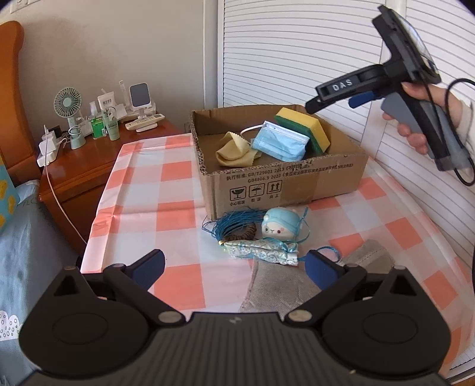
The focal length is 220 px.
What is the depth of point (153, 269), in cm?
11.9
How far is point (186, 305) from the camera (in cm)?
20.7
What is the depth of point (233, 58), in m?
0.808
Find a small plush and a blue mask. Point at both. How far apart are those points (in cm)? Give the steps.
Small plush: at (281, 224), depth ≈ 24.0 cm
Blue mask: at (282, 144), depth ≈ 36.7 cm
Offset in the image plane ≈ 12.7 cm
Depth offset = 36.7 − 24.0 = 12.7 cm
Distance = √(offset in the image plane² + depth offset²) = √(12.7² + 12.7²) = 18.0 cm
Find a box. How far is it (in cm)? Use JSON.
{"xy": [266, 185], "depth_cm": 27.4}
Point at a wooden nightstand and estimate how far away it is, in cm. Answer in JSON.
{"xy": [80, 173], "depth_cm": 48.0}
